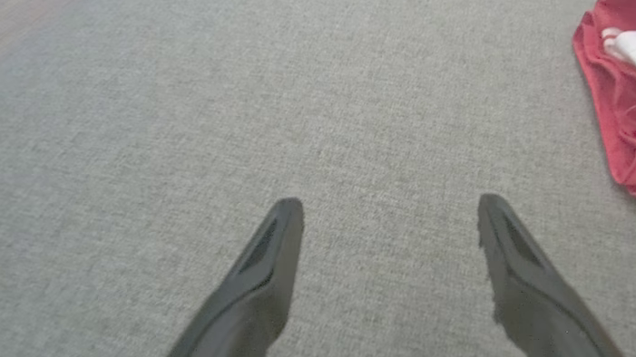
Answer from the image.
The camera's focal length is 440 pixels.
**Could you check which is nearer to the camera, the surface at (585,188) or the surface at (289,247)?**
The surface at (289,247)

**Could you check which is nearer to the camera, the surface at (318,72) or the surface at (124,191)?**
The surface at (124,191)

**Could you check which is nearer to the camera, the surface at (427,266) or the surface at (174,161)?**
The surface at (427,266)

**I want to know how far the surface at (40,46) is from the camera. In inches, please.**
~9.9 in

**The surface at (585,188) is how far from the surface at (124,191)? In inches, please.**
~7.1 in

